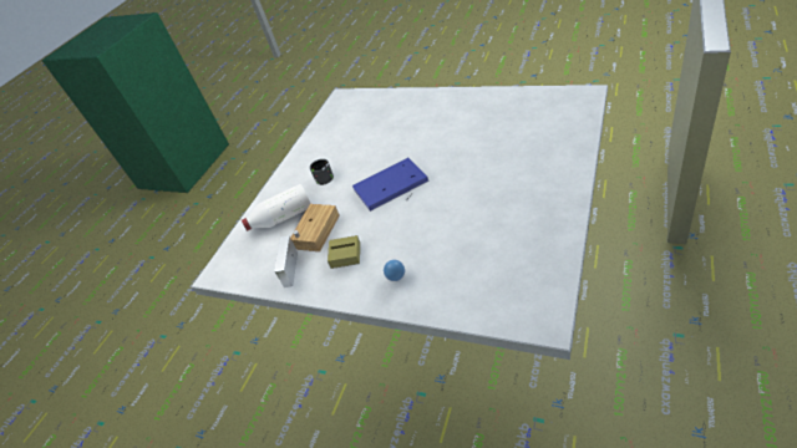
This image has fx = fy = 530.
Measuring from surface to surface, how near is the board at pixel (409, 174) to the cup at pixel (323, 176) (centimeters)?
About 7.6 cm.

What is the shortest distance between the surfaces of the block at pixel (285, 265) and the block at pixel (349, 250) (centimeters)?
About 7.9 cm.

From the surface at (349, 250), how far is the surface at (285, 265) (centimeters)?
About 13.1 cm.

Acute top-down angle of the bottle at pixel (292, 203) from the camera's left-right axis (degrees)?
About 26°.

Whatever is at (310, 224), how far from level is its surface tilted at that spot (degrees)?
About 0°.

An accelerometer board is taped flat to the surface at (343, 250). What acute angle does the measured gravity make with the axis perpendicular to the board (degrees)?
About 4°.

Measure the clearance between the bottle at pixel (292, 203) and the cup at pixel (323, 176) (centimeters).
About 4.9 cm.

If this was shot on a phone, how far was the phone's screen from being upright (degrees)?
About 43°.

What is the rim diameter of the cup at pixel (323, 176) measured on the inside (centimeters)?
About 4.3 cm.

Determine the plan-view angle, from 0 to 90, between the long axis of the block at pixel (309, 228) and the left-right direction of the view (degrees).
About 72°.

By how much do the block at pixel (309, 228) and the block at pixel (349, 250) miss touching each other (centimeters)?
About 2.4 cm.

